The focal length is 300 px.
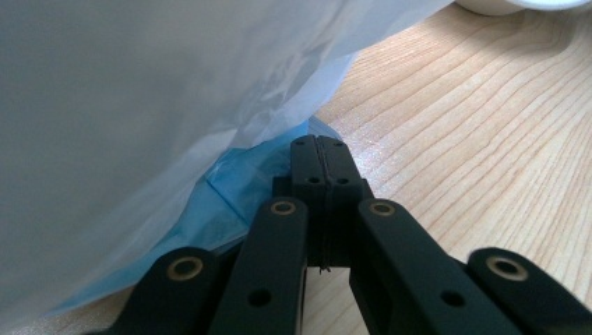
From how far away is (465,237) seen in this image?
12.5cm

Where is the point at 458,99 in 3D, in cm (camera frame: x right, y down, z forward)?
(9.2, -3.9, 17.1)

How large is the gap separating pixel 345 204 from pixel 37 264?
8.4 cm

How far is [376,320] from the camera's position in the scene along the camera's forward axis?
68 mm

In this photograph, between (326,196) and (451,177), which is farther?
(451,177)

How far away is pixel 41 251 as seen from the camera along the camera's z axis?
0.264ft

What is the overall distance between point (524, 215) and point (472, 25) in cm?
15.0

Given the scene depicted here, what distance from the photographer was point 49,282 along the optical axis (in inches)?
3.16

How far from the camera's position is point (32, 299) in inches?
3.10

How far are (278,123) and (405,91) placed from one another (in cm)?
8.4

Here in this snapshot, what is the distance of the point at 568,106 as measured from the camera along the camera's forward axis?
183mm

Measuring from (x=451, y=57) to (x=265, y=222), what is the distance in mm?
181

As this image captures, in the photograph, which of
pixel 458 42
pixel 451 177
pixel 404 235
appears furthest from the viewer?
pixel 458 42

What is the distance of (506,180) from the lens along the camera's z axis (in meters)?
0.144

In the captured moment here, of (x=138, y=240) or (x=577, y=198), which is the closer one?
(x=138, y=240)

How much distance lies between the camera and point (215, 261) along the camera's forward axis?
6.0 cm

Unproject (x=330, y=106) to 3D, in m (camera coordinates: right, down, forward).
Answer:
(0.017, -0.031, 0.152)

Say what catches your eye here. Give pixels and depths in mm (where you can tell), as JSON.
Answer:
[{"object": "blue liner", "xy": [238, 182], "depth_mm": 105}, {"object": "overhanging white bag", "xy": [140, 105]}]
